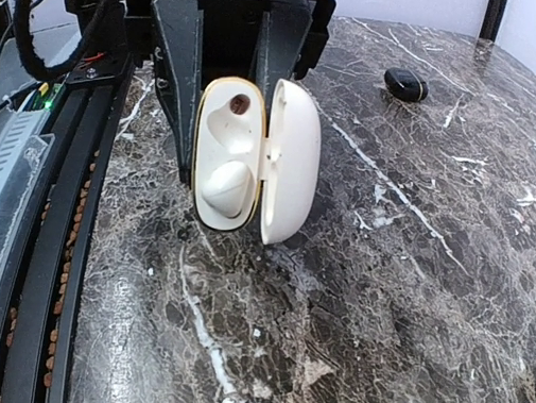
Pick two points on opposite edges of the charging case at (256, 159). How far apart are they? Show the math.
Real size ≈ 4.1 cm
Endpoints: (194, 155), (319, 165)
Size in pixels = sqrt((319 - 194)^2 + (165 - 155)^2) = 125 px
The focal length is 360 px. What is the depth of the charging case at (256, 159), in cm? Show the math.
Distance = focal length * real size / size in pixels = 360 * 4.1 / 125 = 11.8 cm
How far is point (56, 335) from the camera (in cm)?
18.3
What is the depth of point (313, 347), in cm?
17.7
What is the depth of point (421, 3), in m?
0.567
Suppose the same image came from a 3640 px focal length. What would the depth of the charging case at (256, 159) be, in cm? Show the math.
Distance = focal length * real size / size in pixels = 3640 * 4.1 / 125 = 119.4 cm
